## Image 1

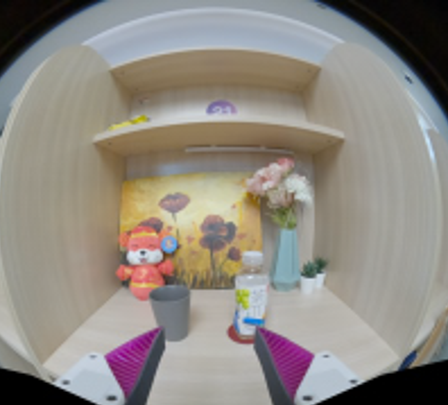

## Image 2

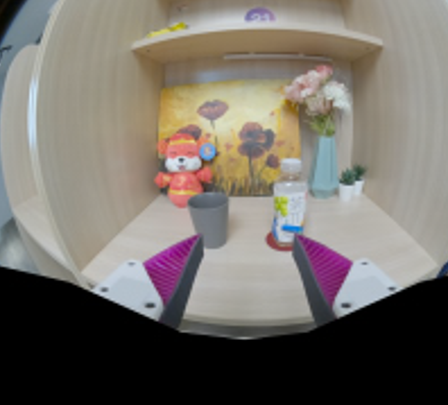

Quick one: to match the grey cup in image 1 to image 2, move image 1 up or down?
up
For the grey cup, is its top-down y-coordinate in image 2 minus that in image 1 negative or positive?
negative
